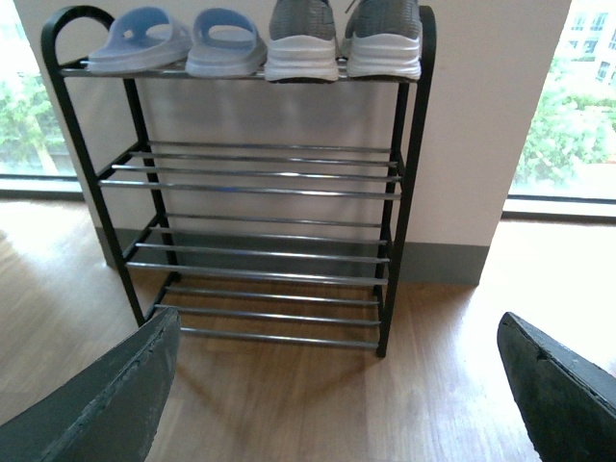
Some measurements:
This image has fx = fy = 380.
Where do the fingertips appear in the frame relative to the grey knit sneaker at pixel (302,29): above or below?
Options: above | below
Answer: below
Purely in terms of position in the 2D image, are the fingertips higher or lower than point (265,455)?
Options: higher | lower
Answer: higher
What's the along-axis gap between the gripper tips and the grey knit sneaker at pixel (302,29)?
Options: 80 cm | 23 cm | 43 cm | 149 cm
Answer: 43 cm
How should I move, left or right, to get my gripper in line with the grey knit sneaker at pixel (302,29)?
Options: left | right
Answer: left
